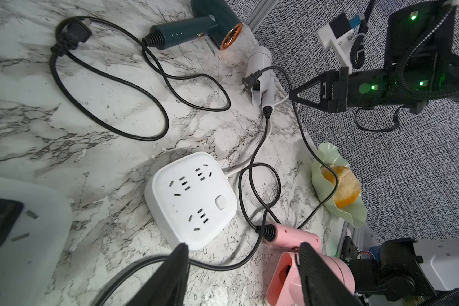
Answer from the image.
**Question:** I'm curious, which is larger in real life, the white socket block at (x=190, y=196) or the black plug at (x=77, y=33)?
**Answer:** The white socket block.

**Question:** Imagine someone sliding the black plug over to the white socket block at (x=190, y=196). Right or left, in the image?
**Answer:** Right.

**Question:** If you start at the white socket block at (x=190, y=196) and move toward the black plug in the picture, do you go down or up?
**Answer:** Up.

